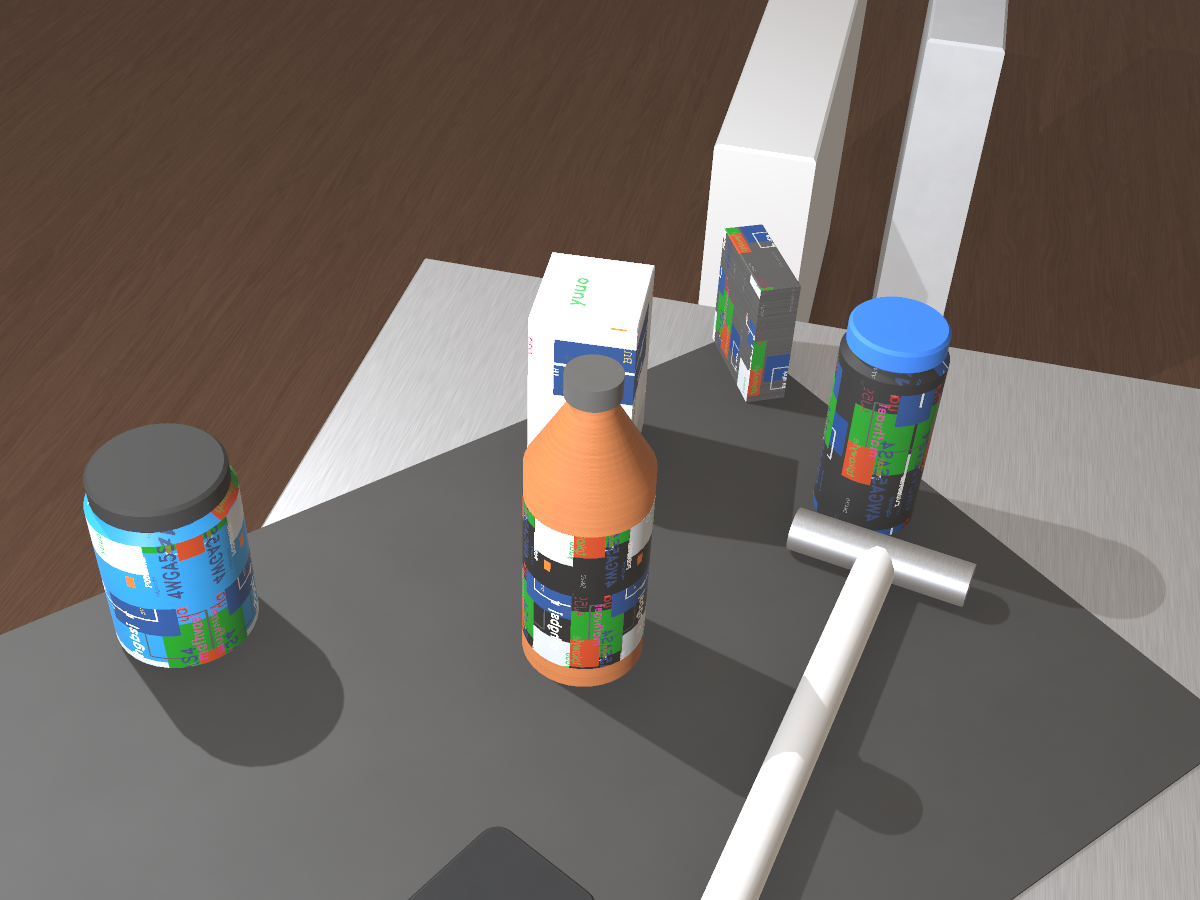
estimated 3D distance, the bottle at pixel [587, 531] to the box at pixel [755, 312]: 287 millimetres
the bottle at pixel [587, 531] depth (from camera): 734 millimetres
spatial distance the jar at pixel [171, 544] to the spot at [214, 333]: 1834 millimetres
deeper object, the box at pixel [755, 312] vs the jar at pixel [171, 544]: the box
